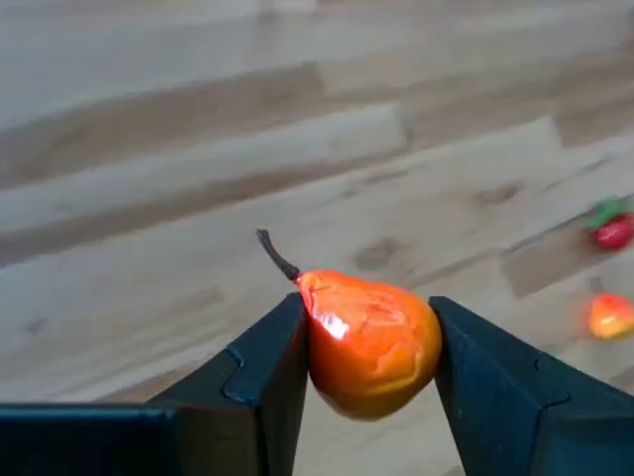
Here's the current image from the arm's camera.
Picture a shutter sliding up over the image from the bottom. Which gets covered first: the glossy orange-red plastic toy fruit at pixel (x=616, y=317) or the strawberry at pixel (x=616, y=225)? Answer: the glossy orange-red plastic toy fruit
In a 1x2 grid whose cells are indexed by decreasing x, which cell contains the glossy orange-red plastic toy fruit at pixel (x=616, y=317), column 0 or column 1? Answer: column 0
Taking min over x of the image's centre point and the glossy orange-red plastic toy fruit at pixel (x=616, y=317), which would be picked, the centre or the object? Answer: the centre
